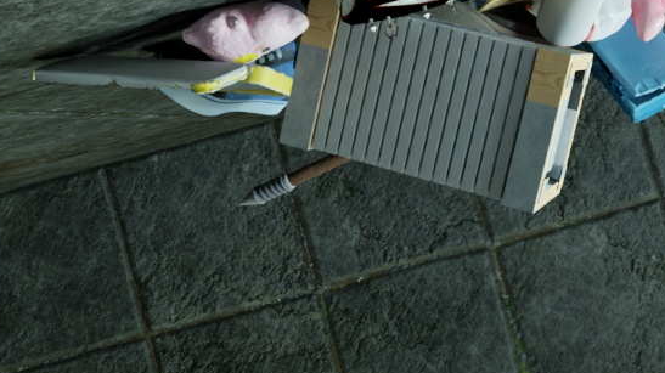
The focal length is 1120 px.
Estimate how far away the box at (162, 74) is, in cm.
98.1
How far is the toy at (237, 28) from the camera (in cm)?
97.2
